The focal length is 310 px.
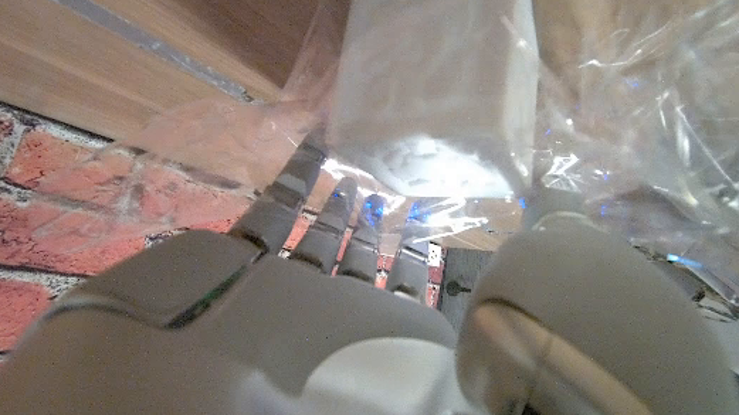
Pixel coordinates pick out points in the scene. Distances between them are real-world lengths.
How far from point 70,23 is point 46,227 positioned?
0.264 meters

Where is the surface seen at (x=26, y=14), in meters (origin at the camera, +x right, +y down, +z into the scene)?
(-0.166, -0.087, 0.160)

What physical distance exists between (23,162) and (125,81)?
207 millimetres

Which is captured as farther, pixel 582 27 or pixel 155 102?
pixel 155 102

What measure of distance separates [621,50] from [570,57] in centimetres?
1.5

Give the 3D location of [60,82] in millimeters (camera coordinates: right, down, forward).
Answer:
(-221, -83, 235)

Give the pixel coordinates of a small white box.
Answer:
(436,71)

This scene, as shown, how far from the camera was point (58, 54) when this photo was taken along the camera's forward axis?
194 millimetres

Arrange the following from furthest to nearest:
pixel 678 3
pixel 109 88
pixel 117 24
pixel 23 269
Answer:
1. pixel 23 269
2. pixel 109 88
3. pixel 117 24
4. pixel 678 3

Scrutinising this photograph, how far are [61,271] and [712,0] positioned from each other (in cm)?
49.6

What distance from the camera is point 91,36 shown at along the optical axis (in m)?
0.167

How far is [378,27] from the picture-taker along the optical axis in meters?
0.093

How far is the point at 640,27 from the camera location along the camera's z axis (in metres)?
0.092

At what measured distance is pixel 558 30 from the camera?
9.7 cm

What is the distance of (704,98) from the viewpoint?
11.0 centimetres

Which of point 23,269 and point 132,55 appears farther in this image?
point 23,269

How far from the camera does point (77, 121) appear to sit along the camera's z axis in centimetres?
31.9

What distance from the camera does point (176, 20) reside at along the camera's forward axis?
0.461 feet
